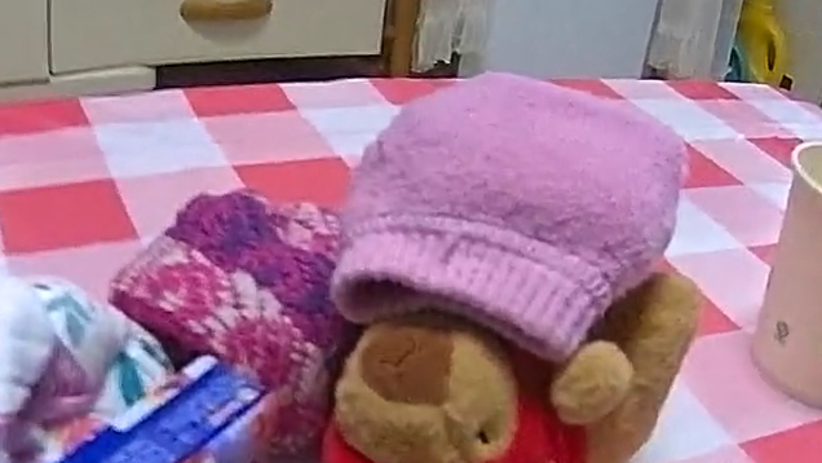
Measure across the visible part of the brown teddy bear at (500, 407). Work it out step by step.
True size ≈ 8.5 cm
Edges: (324, 436), (673, 380)
Size in the image = sqrt((673 - 324)^2 + (436 - 380)^2) = 353 px
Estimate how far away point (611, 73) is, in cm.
128.5
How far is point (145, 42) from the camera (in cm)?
120.1
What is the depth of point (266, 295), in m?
0.229
